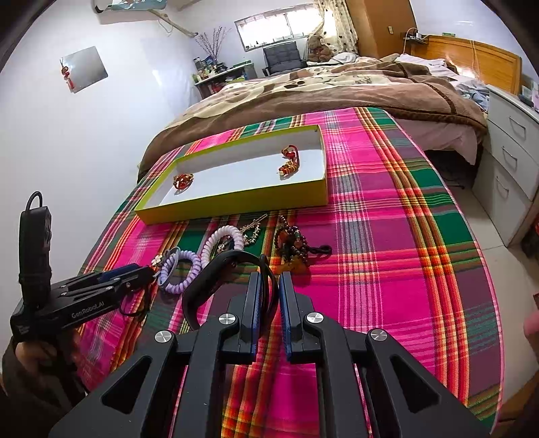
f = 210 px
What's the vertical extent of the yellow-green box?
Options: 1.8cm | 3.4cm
3.4cm
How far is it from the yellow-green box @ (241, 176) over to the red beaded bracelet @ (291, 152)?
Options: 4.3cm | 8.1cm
8.1cm
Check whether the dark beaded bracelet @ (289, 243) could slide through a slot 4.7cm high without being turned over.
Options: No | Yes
Yes
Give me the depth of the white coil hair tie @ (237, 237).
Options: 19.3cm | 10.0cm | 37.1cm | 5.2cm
19.3cm
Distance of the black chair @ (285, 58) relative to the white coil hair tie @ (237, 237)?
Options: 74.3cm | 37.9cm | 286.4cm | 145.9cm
286.4cm
